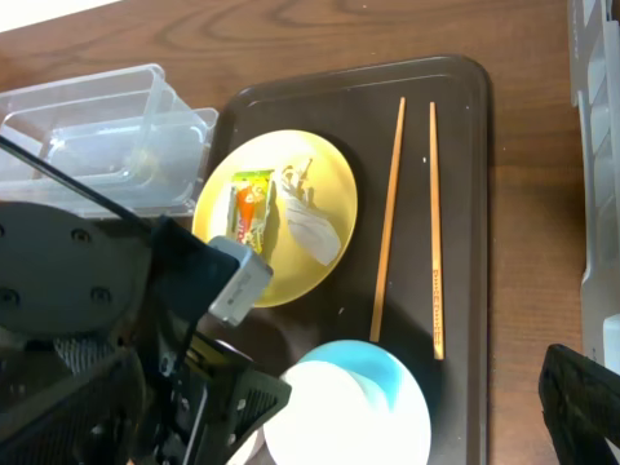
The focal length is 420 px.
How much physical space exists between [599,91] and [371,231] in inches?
8.07

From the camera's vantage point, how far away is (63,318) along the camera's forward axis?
0.143 metres

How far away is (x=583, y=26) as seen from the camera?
312 mm

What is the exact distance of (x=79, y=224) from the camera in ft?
0.556

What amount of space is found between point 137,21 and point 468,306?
64.5 centimetres

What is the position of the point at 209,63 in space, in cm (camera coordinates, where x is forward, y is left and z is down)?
(55.8, 13.1, -22.2)

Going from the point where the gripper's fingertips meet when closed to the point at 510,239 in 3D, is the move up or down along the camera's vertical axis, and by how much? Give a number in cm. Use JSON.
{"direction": "up", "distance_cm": 2.9}

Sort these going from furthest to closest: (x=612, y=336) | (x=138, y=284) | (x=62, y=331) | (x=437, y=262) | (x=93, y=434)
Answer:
(x=437, y=262) → (x=612, y=336) → (x=138, y=284) → (x=62, y=331) → (x=93, y=434)

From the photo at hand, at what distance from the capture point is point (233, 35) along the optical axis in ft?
1.830

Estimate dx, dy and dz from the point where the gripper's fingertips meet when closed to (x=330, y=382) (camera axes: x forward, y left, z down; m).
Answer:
(0.177, -0.008, 0.063)

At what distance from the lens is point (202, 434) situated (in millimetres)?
206

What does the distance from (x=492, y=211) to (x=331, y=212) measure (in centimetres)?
14.7

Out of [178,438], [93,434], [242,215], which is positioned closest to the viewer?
[93,434]

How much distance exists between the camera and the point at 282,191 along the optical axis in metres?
0.419

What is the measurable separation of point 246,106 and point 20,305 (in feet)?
1.317

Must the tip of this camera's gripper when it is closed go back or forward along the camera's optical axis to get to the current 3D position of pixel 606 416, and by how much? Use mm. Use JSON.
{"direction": "back", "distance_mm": 24}

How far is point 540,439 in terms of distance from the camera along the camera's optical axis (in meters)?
0.288

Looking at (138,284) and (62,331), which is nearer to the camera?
(62,331)

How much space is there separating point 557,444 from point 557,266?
0.268m

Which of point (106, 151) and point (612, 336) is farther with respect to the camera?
point (106, 151)

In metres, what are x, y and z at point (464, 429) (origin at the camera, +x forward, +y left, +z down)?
(0.307, -0.116, 0.148)

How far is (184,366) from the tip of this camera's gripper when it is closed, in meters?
0.133

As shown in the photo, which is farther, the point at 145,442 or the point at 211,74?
the point at 211,74

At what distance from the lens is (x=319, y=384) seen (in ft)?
0.903

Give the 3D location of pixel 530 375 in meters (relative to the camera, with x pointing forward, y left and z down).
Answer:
(0.302, -0.164, 0.106)

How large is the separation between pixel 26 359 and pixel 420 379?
272 millimetres

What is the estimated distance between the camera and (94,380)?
0.081 metres
